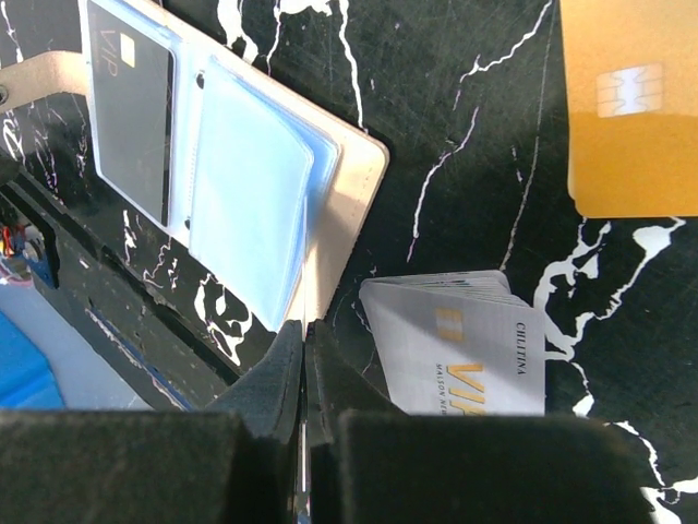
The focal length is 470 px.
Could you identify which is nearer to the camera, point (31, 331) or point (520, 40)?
point (520, 40)

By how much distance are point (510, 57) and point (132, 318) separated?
1.003ft

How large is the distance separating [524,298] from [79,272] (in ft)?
1.121

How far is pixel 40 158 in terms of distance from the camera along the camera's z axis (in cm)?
29.8

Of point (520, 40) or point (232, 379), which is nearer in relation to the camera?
point (520, 40)

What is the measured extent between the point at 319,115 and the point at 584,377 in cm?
11.0

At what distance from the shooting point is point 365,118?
0.476 feet

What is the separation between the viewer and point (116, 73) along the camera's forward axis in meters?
0.192

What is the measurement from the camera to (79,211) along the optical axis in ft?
0.980

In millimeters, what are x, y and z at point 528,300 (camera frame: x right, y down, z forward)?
(52, 11, 141)

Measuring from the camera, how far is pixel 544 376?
0.488 feet

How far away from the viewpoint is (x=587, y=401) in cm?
14.5

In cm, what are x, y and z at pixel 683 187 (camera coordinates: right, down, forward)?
(6.5, -1.5, 9.8)

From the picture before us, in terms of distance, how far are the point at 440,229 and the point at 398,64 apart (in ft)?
0.161

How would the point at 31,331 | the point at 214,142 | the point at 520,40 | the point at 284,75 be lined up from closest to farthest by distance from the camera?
the point at 520,40
the point at 284,75
the point at 214,142
the point at 31,331

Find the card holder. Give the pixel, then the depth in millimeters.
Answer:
[351, 180], 151 millimeters

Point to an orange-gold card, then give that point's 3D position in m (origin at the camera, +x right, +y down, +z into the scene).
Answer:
(665,108), at (0.060, -0.029, 0.094)

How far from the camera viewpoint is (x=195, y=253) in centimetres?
22.2

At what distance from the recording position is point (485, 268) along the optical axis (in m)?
0.144
